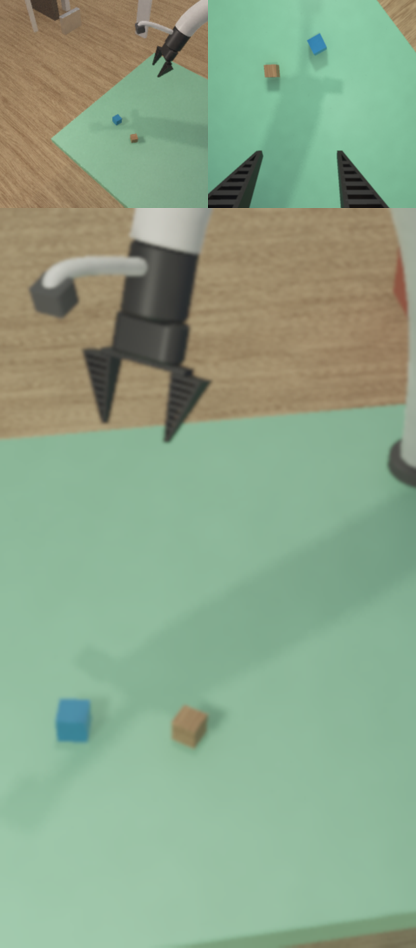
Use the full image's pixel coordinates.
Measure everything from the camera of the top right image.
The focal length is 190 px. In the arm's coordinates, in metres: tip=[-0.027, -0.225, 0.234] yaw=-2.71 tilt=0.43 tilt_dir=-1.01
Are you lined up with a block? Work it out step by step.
Block: pixel (317, 44)
Where the gripper would land: (319, 105)
Gap right in the picture ~ -0.003 m
Gap up in the picture ~ 0.127 m
Picture right, in the arm's axes = (cos(yaw), sin(yaw)) = (cos(-2.71), sin(-2.71)) = (-0.908, -0.418)
Picture up, in the arm's axes = (-sin(yaw), cos(yaw)) = (0.418, -0.908)
Move = gap right * picture right + gap up * picture up = -0.003 * (-0.908, -0.418) + 0.127 * (0.418, -0.908) = (0.056, -0.114) m
New position = tip + move = (-0.027, -0.225) + (0.056, -0.114) = (0.029, -0.339) m
Distance to move = sqrt(0.056**2 + (-0.114)**2) = 0.127 m
Lined up (within 0.02 m)? 0.127 >= 0.02, so no
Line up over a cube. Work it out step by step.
Cube: pixel (271, 70)
Where the gripper would land: (319, 105)
Gap right in the picture ~ -0.099 m
Gap up in the picture ~ 0.076 m
Picture right, in the arm's axes = (cos(yaw), sin(yaw)) = (cos(-2.71), sin(-2.71)) = (-0.908, -0.418)
Picture up, in the arm's axes = (-sin(yaw), cos(yaw)) = (0.418, -0.908)
Move = gap right * picture right + gap up * picture up = -0.099 * (-0.908, -0.418) + 0.076 * (0.418, -0.908) = (0.122, -0.028) m
New position = tip + move = (-0.027, -0.225) + (0.122, -0.028) = (0.095, -0.253) m
Distance to move = sqrt(0.122**2 + (-0.028)**2) = 0.125 m
Lined up before the move (within 0.02 m)? 0.125 >= 0.02, so no
